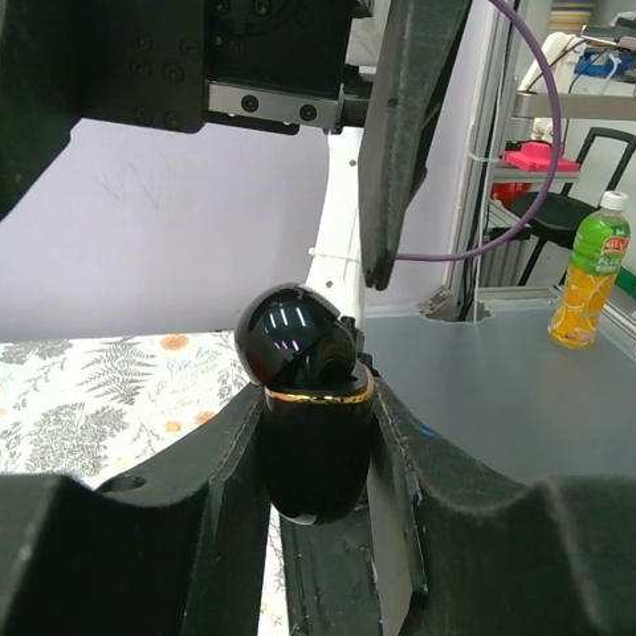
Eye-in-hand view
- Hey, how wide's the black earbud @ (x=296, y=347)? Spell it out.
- One inch.
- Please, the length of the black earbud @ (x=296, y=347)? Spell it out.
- Two inches.
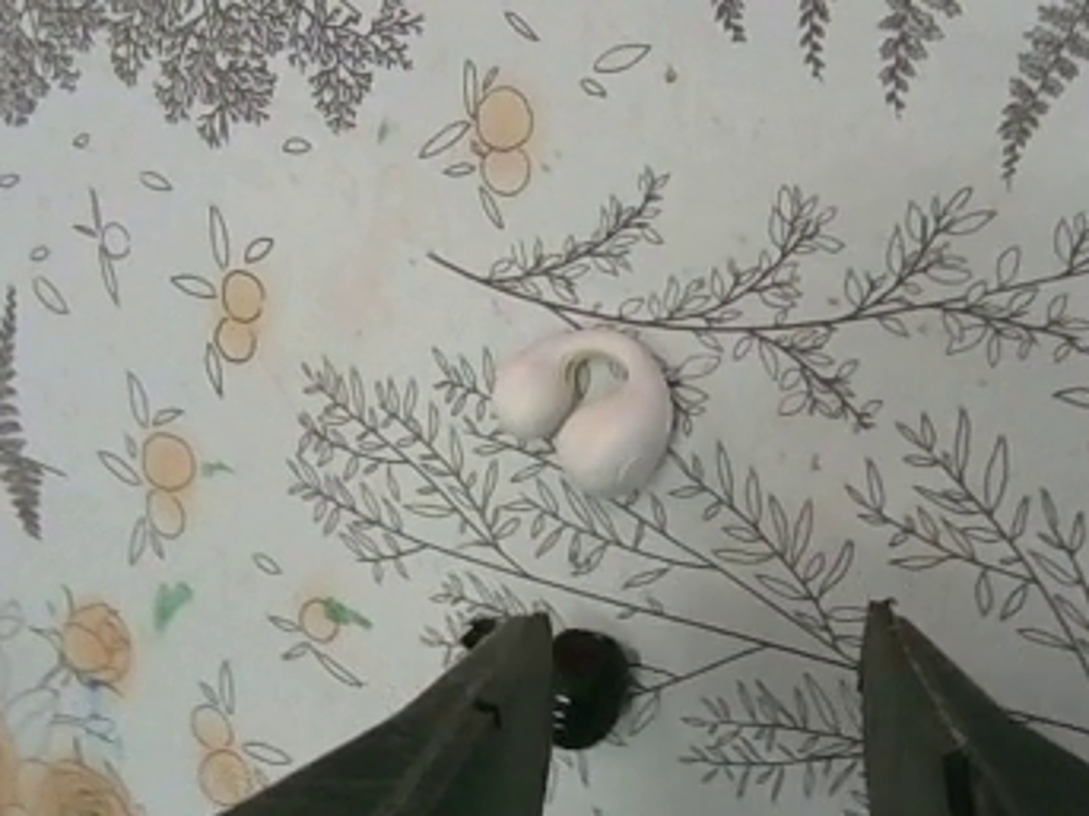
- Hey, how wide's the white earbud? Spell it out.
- One inch.
